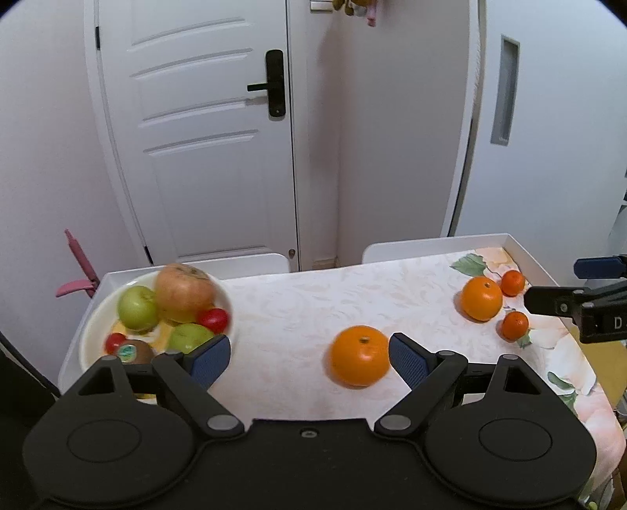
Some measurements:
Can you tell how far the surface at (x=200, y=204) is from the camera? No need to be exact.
approximately 122 cm
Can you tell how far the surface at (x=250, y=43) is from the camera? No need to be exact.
approximately 83 cm
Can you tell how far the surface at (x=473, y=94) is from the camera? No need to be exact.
approximately 34 cm
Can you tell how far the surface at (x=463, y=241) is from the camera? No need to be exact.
approximately 42 cm
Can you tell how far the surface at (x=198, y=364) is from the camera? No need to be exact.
approximately 11 cm
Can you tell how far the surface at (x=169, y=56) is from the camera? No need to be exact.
approximately 79 cm
